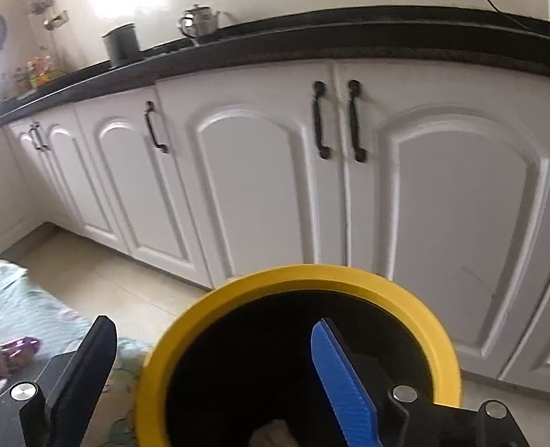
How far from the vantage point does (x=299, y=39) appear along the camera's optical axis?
45.5cm

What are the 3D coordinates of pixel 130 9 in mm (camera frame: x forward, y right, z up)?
(1222, -599, 979)

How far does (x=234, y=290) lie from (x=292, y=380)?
0.16m

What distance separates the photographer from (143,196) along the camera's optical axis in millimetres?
911

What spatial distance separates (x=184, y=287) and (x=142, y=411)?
93.9 cm

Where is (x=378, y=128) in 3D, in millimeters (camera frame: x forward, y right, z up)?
(487, 158, 141)

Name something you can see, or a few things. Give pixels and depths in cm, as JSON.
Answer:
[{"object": "yellow-rimmed bin", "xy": [298, 407], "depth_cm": 42.0}]

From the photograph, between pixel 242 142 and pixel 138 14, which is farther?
pixel 138 14

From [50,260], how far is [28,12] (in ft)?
5.63

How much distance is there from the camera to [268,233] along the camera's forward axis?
735mm

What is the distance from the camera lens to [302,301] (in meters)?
0.37

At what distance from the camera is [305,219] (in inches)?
25.98

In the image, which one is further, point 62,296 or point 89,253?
point 89,253

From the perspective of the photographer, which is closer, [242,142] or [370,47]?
[370,47]

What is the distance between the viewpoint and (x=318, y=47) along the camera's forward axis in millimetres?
450

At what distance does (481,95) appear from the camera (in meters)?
0.38

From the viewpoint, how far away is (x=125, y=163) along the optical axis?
876 millimetres
